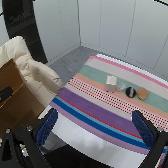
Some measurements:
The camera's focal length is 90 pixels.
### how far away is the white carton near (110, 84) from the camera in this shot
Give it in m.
0.363m

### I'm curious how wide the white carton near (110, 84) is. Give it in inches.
1.8in

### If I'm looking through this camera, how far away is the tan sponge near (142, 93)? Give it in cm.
37.4cm

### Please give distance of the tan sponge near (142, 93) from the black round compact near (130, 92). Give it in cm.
5.9cm

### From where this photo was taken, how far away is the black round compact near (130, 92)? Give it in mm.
380mm

